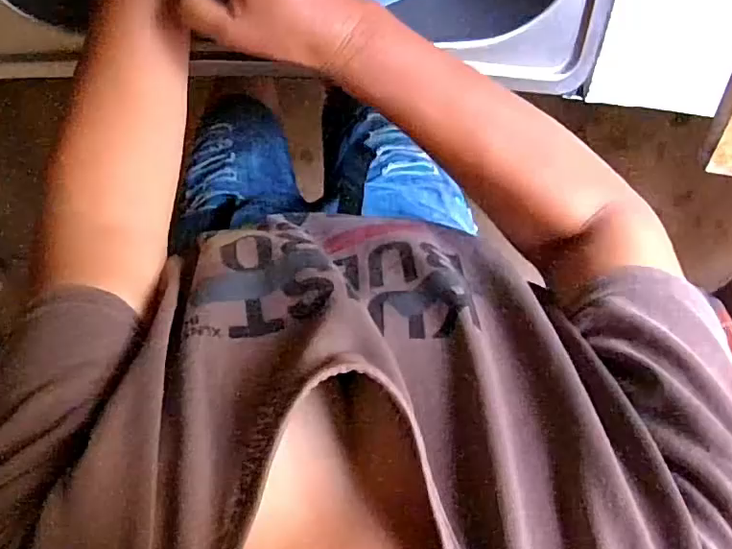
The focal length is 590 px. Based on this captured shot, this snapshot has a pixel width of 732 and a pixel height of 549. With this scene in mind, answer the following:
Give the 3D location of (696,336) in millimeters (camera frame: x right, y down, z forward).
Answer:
(166, 34, 259)

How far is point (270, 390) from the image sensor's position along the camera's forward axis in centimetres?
26.5

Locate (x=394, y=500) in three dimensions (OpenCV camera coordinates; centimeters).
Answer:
(1.7, 9.9, 24.9)

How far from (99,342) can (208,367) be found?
5.4cm

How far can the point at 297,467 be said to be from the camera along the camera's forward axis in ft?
0.83

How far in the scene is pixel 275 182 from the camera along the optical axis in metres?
0.73

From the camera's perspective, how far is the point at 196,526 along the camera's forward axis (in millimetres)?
209

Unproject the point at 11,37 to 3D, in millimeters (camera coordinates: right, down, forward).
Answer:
(-259, -177, 359)

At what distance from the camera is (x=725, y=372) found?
24.3 cm

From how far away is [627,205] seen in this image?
0.34m

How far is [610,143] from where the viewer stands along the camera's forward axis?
4.526ft

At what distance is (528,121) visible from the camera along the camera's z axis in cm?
34.8

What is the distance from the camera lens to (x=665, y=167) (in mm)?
1474
